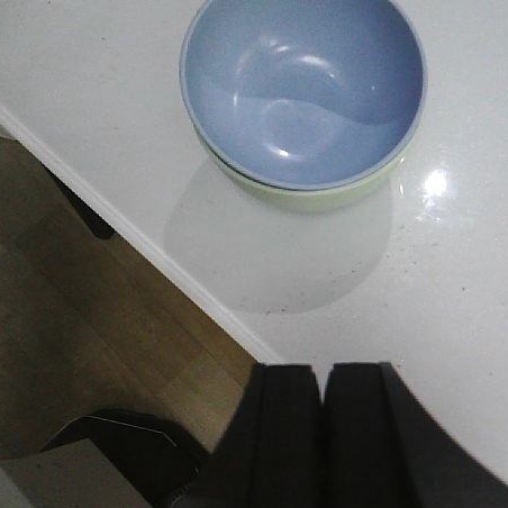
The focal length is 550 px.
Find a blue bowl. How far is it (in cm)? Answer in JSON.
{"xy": [305, 90], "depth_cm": 35.8}
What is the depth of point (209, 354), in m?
1.113
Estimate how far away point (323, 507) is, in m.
0.078
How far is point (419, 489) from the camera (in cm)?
7.6
